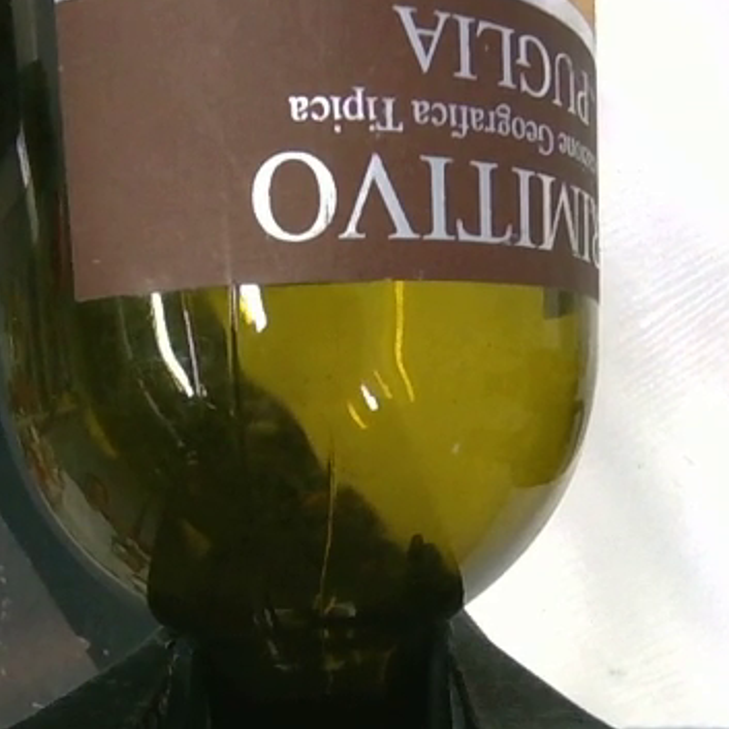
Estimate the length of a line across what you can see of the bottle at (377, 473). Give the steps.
Real size: about 7.0 cm
Edges: (34, 478), (568, 471)
Apparent size = sqrt((568 - 34)^2 + (478 - 471)^2) = 534 px
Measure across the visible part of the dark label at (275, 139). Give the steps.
Real size: about 6.4 cm
Edges: (65, 140), (596, 138)
Apparent size = sqrt((596 - 65)^2 + (140 - 138)^2) = 531 px
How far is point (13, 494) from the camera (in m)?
0.415
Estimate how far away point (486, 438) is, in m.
0.094
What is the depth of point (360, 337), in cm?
8.5
